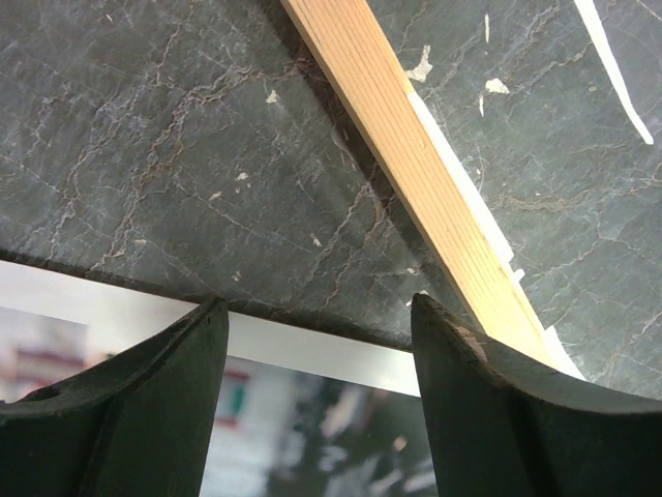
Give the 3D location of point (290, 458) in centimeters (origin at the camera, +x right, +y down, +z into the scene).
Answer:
(-1.6, 8.2, 17.5)

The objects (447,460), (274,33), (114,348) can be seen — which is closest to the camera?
(447,460)

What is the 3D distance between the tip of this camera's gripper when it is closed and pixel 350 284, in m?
0.015

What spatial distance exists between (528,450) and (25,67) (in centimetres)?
15.8

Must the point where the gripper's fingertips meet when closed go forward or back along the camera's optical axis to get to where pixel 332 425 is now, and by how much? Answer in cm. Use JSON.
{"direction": "forward", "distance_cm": 2.3}

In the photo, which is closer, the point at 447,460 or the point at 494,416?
the point at 494,416

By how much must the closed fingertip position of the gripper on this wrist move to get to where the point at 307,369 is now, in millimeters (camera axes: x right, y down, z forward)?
(-4, 25, 15)

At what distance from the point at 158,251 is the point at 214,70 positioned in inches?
2.39

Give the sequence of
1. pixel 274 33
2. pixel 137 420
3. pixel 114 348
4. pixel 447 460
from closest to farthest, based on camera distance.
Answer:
pixel 137 420 → pixel 447 460 → pixel 274 33 → pixel 114 348

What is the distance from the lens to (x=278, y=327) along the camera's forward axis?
159 millimetres

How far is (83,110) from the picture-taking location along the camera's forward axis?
13.4 cm

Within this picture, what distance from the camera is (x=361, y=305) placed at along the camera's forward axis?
0.161 metres

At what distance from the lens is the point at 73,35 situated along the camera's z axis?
12.7cm

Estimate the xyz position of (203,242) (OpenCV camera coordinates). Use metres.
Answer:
(-0.043, -0.002, 0.149)

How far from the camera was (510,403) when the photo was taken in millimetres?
71

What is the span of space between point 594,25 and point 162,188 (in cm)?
14.3

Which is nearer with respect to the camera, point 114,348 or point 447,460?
point 447,460

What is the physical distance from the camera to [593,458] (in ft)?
0.169

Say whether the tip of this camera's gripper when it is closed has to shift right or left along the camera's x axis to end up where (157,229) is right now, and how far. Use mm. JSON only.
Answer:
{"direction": "left", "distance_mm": 53}

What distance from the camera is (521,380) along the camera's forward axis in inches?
3.15

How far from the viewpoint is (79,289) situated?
5.83 inches

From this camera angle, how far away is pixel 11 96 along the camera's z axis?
0.429 ft

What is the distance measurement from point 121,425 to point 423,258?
0.112 meters

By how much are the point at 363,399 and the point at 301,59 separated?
4.76 inches

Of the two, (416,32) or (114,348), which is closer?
(416,32)

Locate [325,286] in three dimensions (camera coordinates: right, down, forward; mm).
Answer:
(-2, 13, 157)

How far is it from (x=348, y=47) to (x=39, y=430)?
10.8cm
